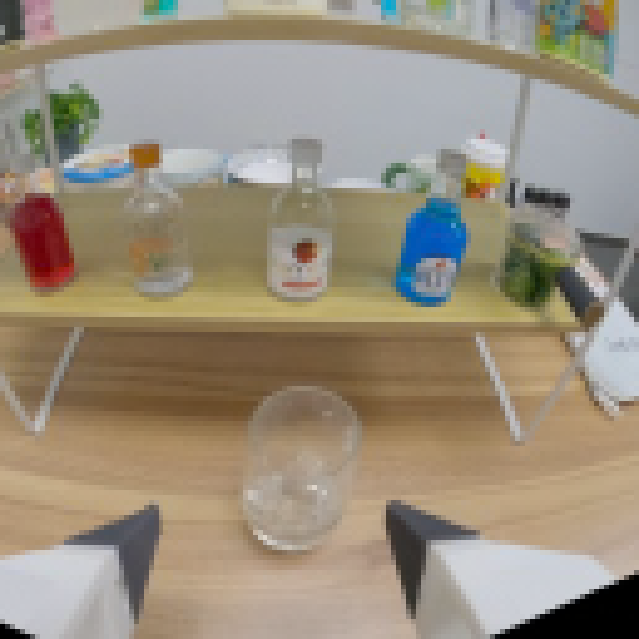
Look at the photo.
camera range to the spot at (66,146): 1167 millimeters
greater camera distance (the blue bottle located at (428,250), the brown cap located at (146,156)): the blue bottle
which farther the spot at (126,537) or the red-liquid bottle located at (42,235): the red-liquid bottle located at (42,235)
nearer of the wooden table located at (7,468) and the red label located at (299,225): the red label
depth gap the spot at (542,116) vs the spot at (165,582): 1659 millimeters
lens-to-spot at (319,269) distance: 260 millimeters
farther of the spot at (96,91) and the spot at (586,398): the spot at (96,91)
